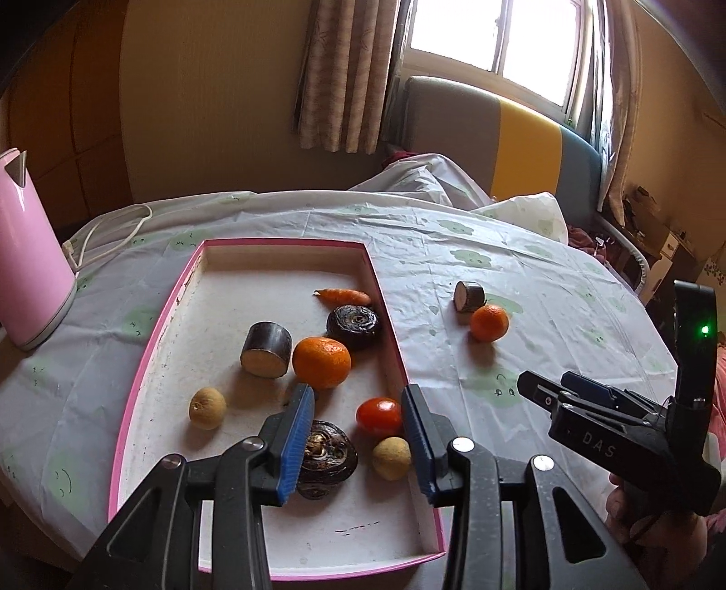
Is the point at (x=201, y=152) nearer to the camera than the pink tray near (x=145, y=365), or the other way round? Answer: The pink tray near (x=145, y=365) is in front.
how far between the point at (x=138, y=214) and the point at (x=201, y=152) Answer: Looks like 980 millimeters.
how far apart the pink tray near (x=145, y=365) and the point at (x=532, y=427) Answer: ~311 millimeters
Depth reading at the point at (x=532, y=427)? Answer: 192 millimeters, roughly.
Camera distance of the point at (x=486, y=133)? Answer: 852 millimeters from the camera.
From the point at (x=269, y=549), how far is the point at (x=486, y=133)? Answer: Looks like 1274 millimeters.
